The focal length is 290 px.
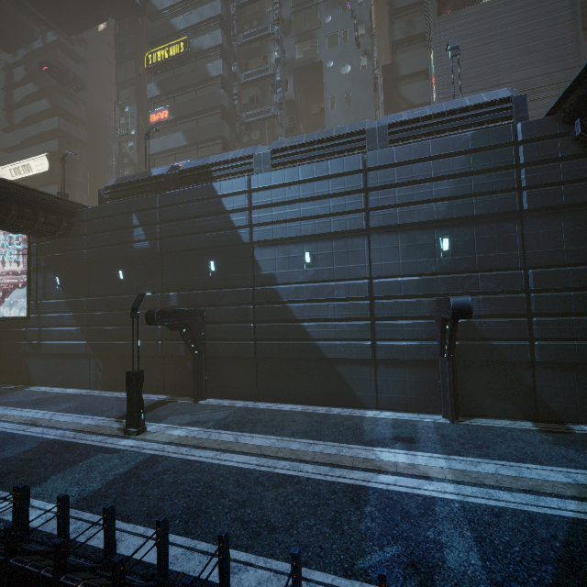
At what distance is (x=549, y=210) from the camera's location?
38.0ft

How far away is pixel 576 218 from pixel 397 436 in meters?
10.8

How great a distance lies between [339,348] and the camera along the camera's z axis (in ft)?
45.2

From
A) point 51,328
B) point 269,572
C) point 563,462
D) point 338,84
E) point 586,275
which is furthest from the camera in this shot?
point 338,84

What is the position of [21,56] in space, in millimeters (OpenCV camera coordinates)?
(-37728, -32893, 40719)

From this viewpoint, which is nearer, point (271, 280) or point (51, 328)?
point (271, 280)

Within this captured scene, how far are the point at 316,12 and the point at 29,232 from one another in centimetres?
3157

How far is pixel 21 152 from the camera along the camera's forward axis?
131ft

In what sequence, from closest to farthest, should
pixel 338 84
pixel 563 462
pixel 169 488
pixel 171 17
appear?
pixel 169 488 < pixel 563 462 < pixel 338 84 < pixel 171 17

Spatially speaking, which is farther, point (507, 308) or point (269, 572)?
point (507, 308)

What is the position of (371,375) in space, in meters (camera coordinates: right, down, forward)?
(3.60, 3.77, 13.49)

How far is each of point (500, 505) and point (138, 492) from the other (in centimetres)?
900

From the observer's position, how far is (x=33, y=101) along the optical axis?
4116cm

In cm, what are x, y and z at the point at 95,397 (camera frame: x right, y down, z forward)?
(-1152, 607, 1711)

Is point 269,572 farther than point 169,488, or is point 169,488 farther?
point 169,488

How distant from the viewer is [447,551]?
562 cm

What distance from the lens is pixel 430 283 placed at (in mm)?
12648

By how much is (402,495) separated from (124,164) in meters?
39.3

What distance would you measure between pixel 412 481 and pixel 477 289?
799 centimetres

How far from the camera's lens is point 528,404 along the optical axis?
11570mm

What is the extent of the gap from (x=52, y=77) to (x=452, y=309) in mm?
50559

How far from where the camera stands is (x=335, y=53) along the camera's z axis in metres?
27.5

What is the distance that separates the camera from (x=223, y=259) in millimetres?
16203
